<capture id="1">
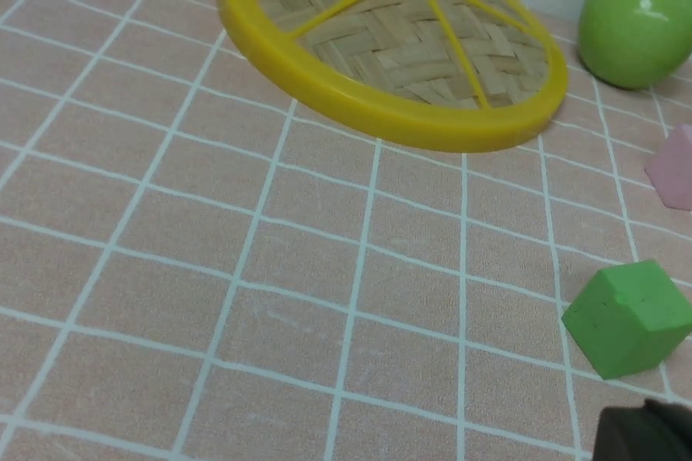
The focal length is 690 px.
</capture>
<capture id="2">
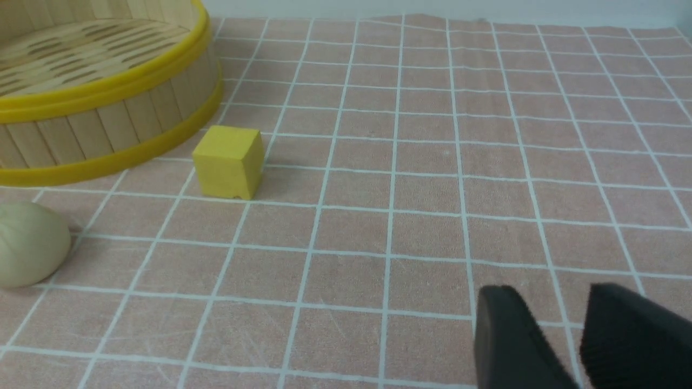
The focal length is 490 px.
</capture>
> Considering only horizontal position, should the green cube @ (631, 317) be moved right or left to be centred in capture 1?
left
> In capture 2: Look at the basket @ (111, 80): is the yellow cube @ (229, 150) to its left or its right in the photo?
right
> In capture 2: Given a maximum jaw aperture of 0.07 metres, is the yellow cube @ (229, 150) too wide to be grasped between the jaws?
no
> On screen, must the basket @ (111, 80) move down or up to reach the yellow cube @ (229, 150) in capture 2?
down
